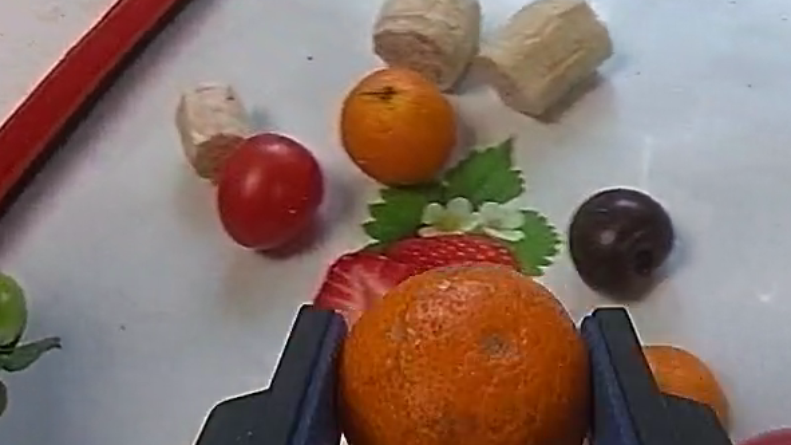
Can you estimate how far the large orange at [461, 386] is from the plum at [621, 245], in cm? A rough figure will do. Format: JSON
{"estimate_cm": 11}
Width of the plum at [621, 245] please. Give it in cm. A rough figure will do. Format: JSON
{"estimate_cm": 3}
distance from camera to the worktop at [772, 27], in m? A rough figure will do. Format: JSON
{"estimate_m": 0.27}
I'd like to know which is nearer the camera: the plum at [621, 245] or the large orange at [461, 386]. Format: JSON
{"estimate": "large orange"}
